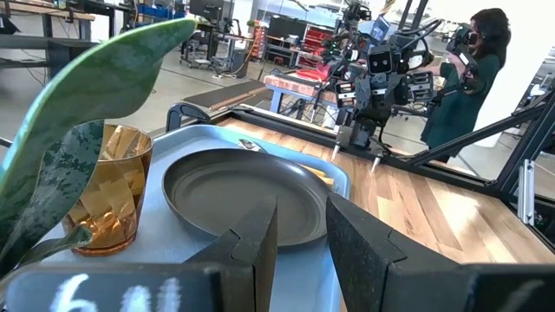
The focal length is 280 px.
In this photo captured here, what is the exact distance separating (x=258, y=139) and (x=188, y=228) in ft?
1.09

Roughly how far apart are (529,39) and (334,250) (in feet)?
18.12

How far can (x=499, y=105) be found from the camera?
4.37m

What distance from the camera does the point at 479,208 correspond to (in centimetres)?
60.6

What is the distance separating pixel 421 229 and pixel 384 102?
0.25 meters

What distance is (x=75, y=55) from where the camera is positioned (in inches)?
108.49

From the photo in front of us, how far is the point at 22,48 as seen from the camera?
2.73 metres

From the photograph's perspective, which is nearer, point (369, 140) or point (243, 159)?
point (243, 159)

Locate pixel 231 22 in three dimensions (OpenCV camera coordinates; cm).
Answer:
(-85.2, -239.1, 492.5)

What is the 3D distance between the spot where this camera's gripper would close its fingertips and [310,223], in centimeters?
29.8

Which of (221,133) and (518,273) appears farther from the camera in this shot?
(221,133)

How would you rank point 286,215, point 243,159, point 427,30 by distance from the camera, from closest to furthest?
point 286,215, point 243,159, point 427,30

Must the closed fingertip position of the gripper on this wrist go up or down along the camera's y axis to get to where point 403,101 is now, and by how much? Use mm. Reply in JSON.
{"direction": "up", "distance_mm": 132}

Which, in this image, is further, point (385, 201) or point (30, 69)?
point (30, 69)

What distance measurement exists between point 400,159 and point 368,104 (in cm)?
23.4

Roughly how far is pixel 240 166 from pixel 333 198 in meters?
0.40

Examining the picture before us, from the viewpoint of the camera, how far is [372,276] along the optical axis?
66mm

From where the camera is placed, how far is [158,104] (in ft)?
11.28

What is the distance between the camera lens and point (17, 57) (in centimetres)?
295.1

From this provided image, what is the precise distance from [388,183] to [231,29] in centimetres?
510.8

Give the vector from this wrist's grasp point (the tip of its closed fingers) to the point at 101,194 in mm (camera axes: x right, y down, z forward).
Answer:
(-166, 13, 135)

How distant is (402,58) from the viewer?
0.59 m

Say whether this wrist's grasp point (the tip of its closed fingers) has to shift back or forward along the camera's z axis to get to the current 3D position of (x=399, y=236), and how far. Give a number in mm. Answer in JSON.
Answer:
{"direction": "back", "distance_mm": 39}

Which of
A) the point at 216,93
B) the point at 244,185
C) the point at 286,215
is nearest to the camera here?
the point at 286,215

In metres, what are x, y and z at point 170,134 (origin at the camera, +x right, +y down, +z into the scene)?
(-0.207, -0.045, 0.532)

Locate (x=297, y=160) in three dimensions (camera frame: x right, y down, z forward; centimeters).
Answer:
(3.9, 0.5, 59.8)

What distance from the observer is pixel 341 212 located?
0.09 metres
